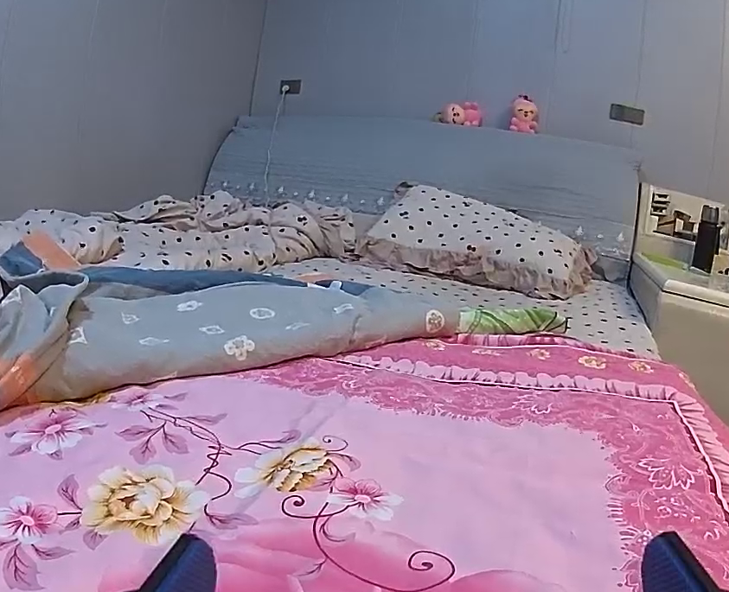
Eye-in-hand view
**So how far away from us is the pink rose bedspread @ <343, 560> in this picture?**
Approx. 13.7 in

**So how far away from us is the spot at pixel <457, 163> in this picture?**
Approx. 88.9 in

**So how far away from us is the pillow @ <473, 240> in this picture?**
Approx. 71.4 in

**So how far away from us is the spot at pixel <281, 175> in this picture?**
Approx. 98.2 in

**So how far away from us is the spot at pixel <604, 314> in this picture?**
Approx. 54.5 in

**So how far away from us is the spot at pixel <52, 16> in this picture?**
Approx. 59.9 in

